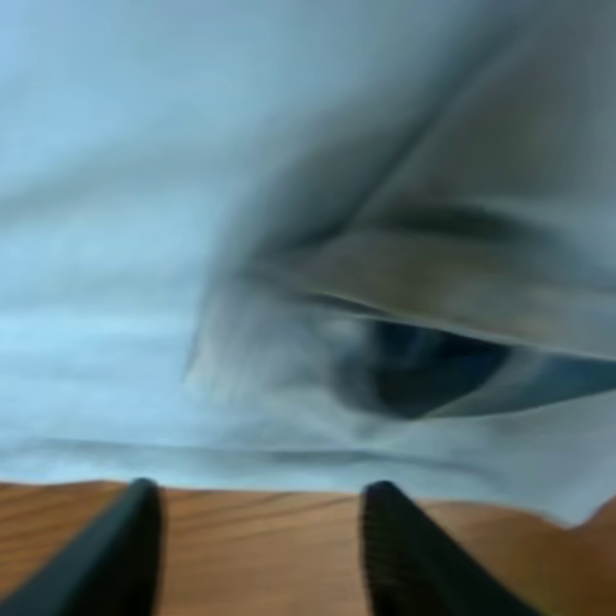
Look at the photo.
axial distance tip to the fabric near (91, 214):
0.091 m
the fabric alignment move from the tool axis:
left: 0.051 m, up: 0.027 m
